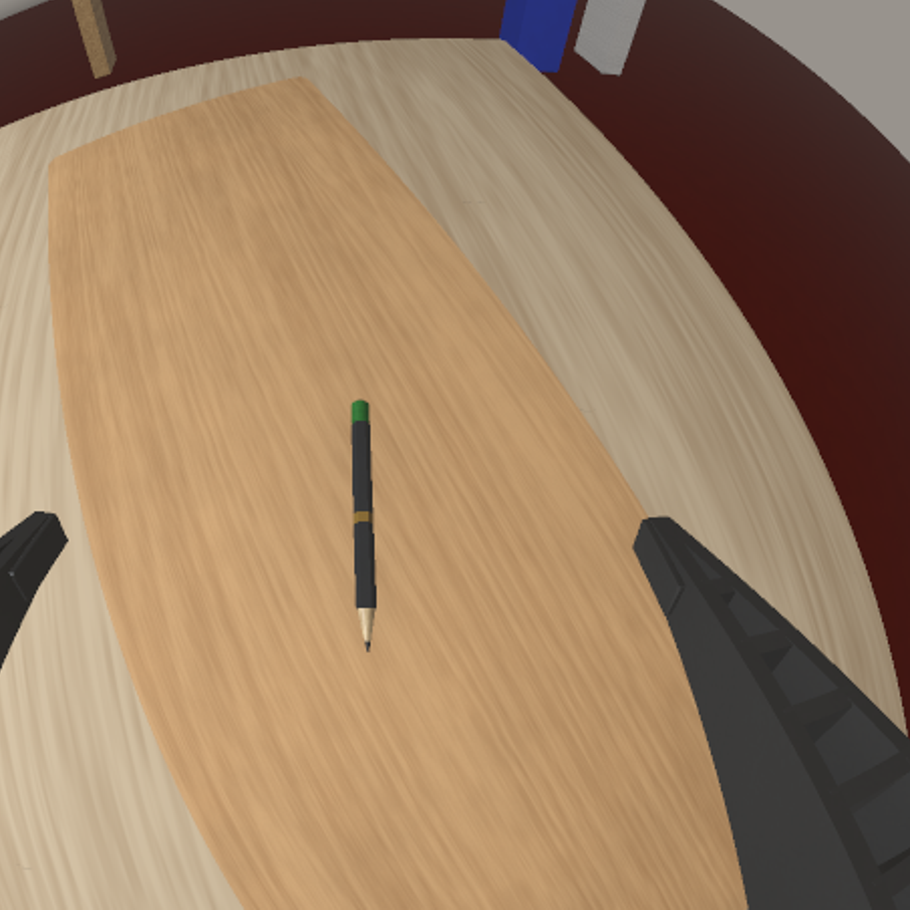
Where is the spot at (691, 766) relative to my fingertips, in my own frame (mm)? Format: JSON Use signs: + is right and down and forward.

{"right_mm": 138, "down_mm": 149, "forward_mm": 7}

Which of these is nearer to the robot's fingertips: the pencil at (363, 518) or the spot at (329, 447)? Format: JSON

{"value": "pencil at (363, 518)"}

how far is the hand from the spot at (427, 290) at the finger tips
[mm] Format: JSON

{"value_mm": 204}

